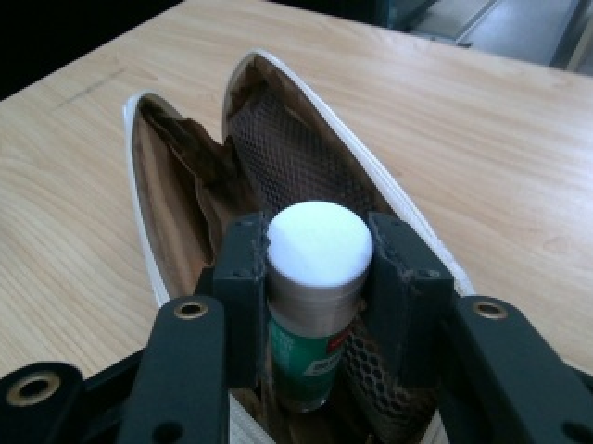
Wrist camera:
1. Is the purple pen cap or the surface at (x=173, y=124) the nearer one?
I can't see the purple pen cap here.
